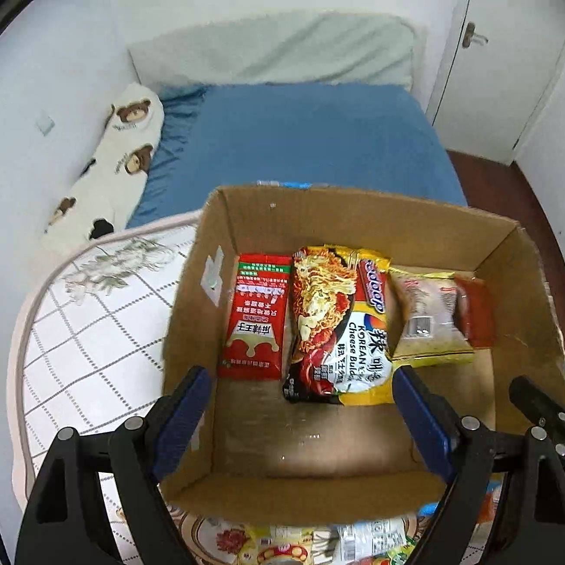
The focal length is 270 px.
A vertical line starts at the photo's centre and slides sideways. To reach a side edge without ever crossing the dark red packet at [479, 313], which way should it slide, left or right? -> left
If the dark red packet at [479, 313] slides left in the image, does the sideways gap between it and the red sauce packet at [255, 322] get smaller? -> yes
For the longest reach from an image edge to the open cardboard box at [386, 209], should the arm enter from the left or right edge? -> left
Suppose two grippers wait at opposite side edges of the image. Which one, right or left, has the longer reach to the open cardboard box at [386, 209]? -> left
To get rid of the part of the pale snack bag at [429, 322] with a single half-width crop, which side should I cut away, left or right? -> right
To shove the pale snack bag at [429, 322] toward the middle of the image, which side of it do you press on, left or right? -> right
